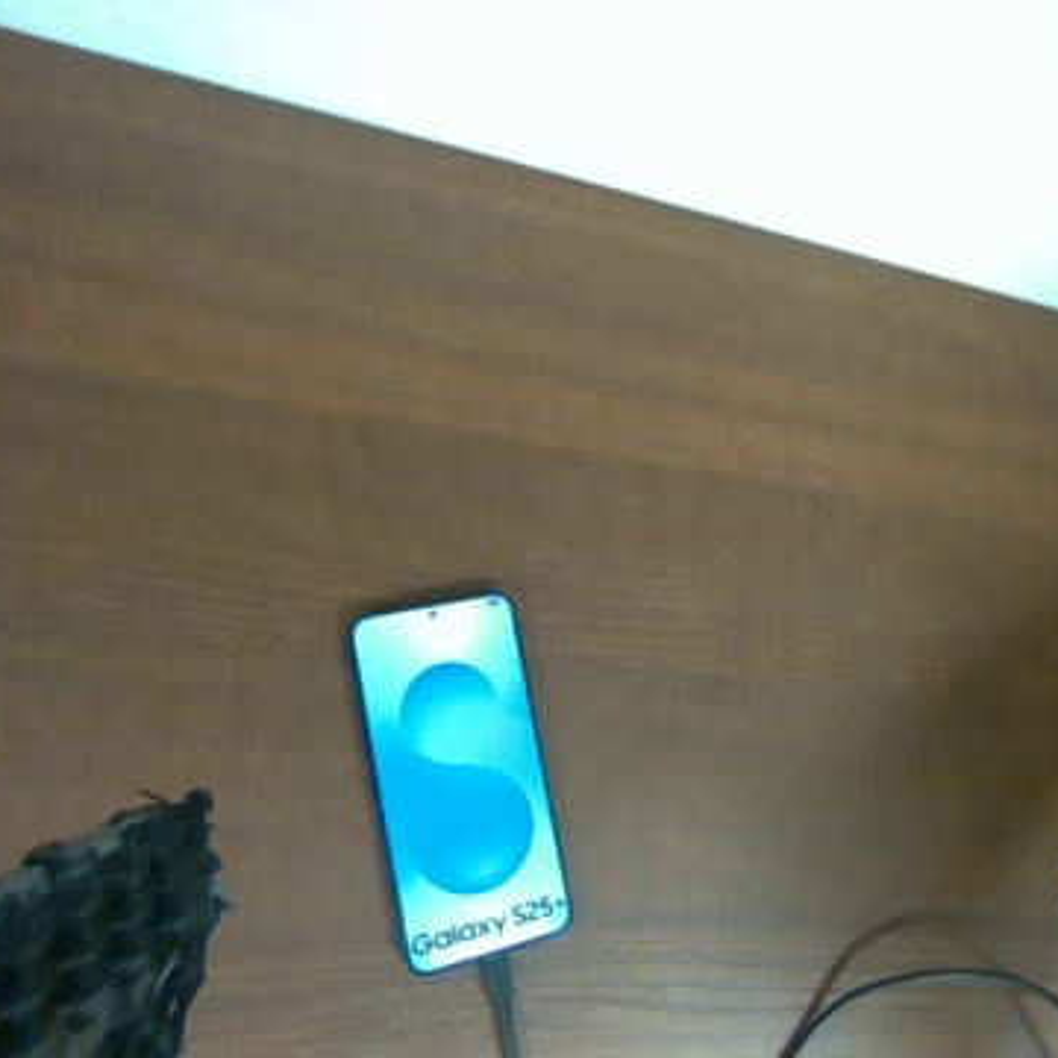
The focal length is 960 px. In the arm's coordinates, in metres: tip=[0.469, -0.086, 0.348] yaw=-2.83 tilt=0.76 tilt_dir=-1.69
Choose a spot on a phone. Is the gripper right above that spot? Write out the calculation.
Phone: at (462, 783)
Going straight down, the gripper lands at: (368, 773)
Error right in the image ≈ 0.041 m
Error up in the image ≈ -0.005 m
Image right, in the arm's axes = (cos(yaw), sin(yaw)) = (cos(-2.83), sin(-2.83)) = (-0.952, -0.307)
Image up, in the arm's axes = (-sin(yaw), cos(yaw)) = (0.307, -0.952)
Move = error right × image right + error up × image up = 0.041 × (-0.952, -0.307) + (-0.005) × (0.307, -0.952) = (-0.041, -0.008) m
Target = tip + move = (0.469, -0.086) + (-0.041, -0.008) = (0.428, -0.094) m
Distance to move = √((-0.041)² + (-0.008)²) = 0.042 m
Lined up (within 0.02 m)? 0.042 ≥ 0.02, so no
